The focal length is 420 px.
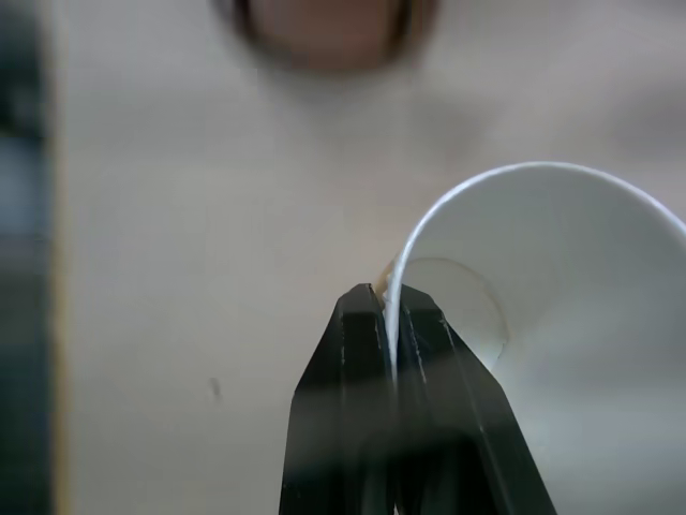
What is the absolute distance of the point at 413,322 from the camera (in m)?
0.070

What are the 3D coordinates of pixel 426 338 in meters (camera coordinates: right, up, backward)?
(0.014, -0.013, -0.067)

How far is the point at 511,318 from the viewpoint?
143mm

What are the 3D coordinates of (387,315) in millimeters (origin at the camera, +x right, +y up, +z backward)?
(9, -10, -75)

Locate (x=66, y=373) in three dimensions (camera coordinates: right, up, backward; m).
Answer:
(-0.100, -0.043, -0.155)

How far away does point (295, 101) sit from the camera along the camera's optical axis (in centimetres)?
18.1

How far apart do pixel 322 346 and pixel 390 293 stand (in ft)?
0.055

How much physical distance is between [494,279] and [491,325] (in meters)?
0.018

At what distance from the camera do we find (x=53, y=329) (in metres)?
0.157

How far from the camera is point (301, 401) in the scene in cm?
6.4

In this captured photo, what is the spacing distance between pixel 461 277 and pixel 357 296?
77 millimetres

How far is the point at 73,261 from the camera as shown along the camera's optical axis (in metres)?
0.161

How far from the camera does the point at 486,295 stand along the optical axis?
0.146 metres

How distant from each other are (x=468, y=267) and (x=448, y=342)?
0.265ft

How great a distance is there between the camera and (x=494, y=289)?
0.466 ft

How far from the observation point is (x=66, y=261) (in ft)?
0.527
